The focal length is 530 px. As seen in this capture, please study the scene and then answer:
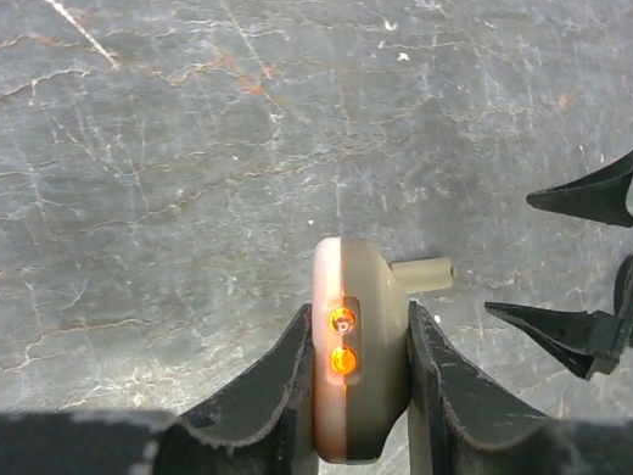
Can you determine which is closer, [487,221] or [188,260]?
[188,260]

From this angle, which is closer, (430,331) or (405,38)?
(430,331)

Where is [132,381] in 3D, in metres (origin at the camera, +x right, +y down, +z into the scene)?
(-0.093, 0.073, 0.275)

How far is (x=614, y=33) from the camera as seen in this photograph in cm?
60.0

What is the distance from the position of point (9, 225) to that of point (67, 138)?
49mm

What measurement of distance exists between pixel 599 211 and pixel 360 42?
201mm

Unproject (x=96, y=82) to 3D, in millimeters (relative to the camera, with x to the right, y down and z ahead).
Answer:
(-108, -77, 275)

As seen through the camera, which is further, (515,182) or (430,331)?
(515,182)

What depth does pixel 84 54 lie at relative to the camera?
273 mm

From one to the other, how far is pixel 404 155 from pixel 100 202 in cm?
21.4

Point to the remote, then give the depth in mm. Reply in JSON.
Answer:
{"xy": [349, 361], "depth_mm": 107}

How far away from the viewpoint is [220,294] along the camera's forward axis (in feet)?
0.999

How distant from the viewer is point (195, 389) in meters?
0.293

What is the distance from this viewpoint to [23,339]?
0.823ft

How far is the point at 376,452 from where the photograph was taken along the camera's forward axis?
0.106 meters

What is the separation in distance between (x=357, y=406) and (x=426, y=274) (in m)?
0.295

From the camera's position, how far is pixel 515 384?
17.92 inches

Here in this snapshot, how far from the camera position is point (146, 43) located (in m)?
0.290
